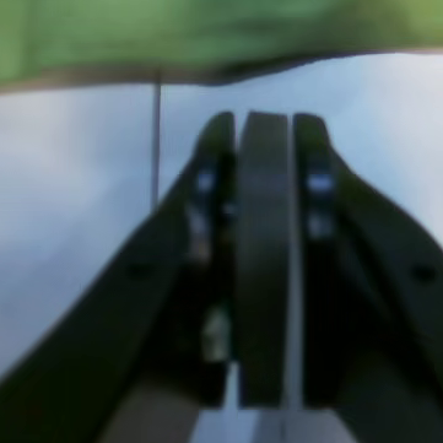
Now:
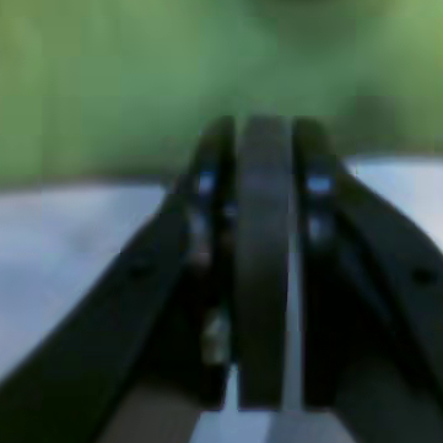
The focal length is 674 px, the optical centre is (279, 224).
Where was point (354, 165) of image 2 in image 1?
[356, 58]
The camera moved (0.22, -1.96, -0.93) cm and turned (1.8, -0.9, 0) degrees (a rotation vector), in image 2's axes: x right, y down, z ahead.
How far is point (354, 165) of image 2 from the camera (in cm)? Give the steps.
In image 1: (356, 58)
Lens distortion: small
Without the rotation = (356, 58) rotated by (-1.8, 0.9, 0) degrees = (366, 80)
Disparity in y = 80 - 165 = -85 px
Pixels from centre = 80 - 224 = -144 px
Depth = (focal length * move down - pixels from centre * move ahead) / disparity = (674 * (-1.96) - (-144) * (-0.93)) / (-85) = (-1321.04 - 133.92) / (-85) = -1454.96 / (-85) = 17.1 cm
